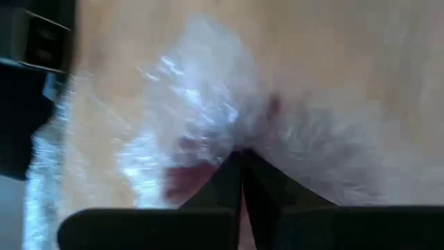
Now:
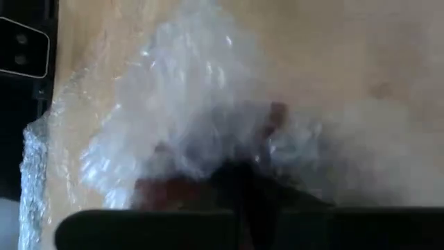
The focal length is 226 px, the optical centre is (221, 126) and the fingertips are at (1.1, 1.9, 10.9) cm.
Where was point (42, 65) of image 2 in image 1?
[58, 59]
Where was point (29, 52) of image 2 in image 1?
[48, 47]
